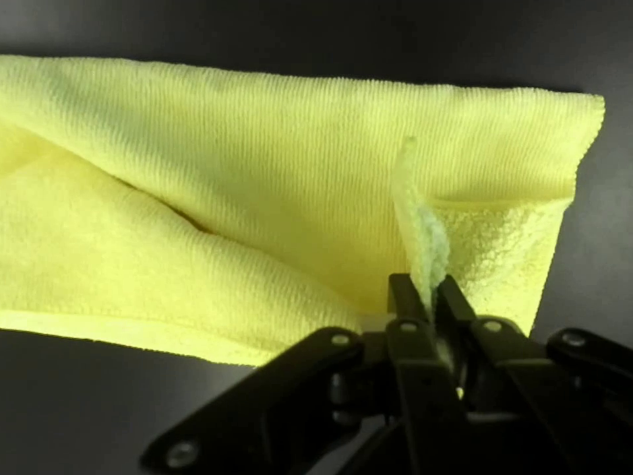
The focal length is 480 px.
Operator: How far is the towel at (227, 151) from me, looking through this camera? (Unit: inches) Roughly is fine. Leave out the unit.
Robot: 8
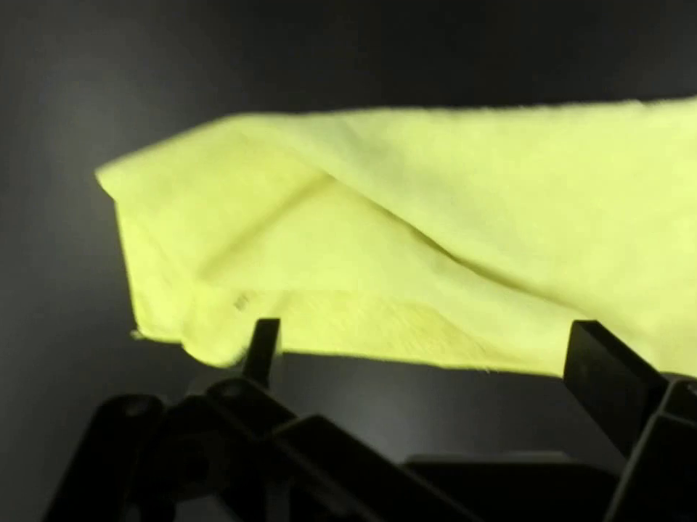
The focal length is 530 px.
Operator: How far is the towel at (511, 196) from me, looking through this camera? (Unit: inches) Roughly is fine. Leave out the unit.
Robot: 12
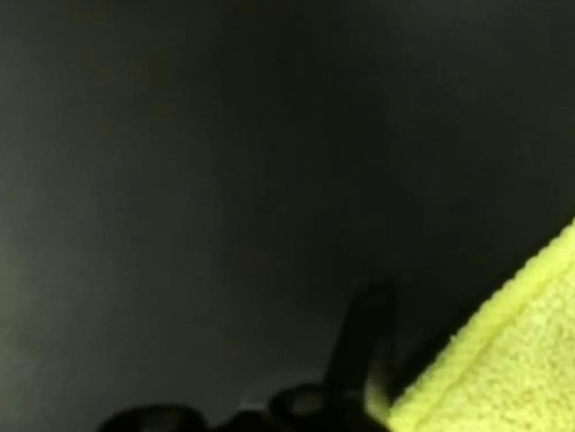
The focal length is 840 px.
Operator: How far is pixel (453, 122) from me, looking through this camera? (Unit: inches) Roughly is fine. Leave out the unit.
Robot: 6
